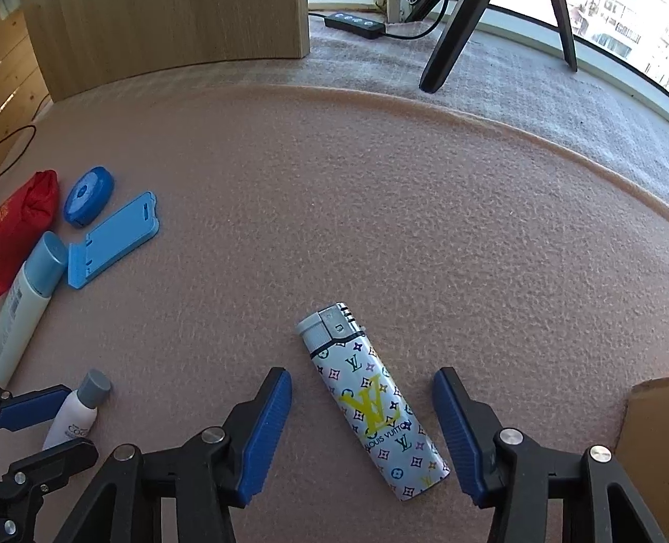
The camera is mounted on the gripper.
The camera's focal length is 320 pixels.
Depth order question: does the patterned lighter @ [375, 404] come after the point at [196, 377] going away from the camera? No
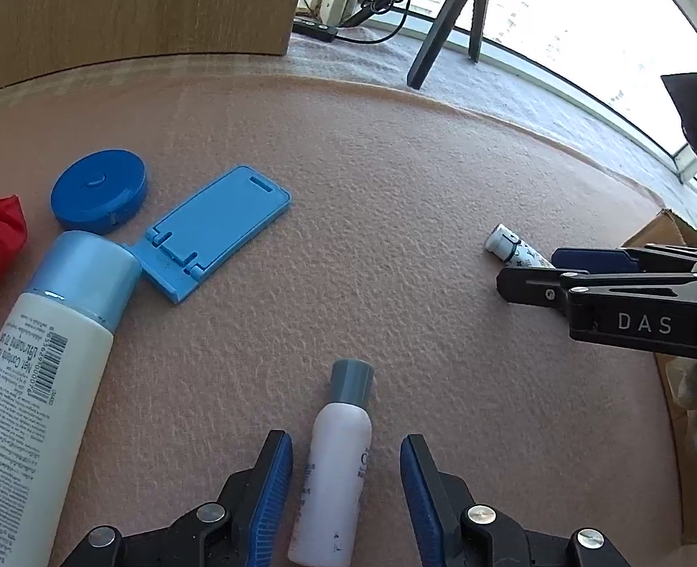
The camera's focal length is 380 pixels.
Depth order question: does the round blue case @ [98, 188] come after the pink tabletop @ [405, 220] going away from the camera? No
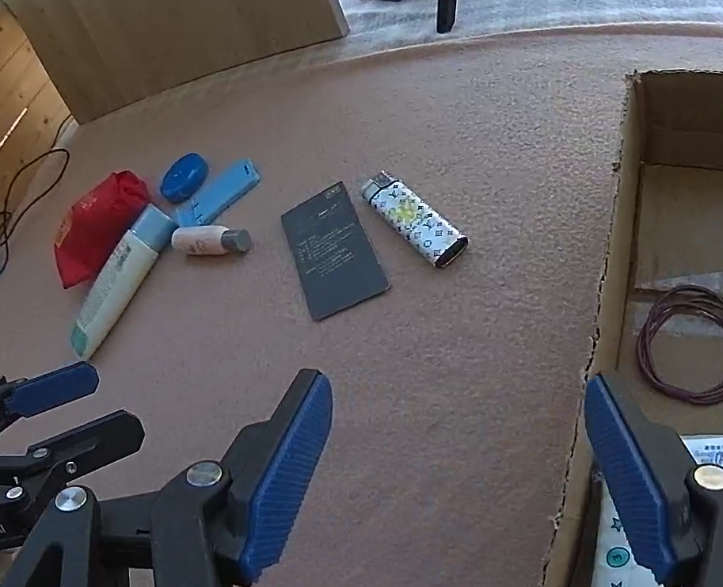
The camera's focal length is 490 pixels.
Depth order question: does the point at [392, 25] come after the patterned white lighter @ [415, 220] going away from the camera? Yes
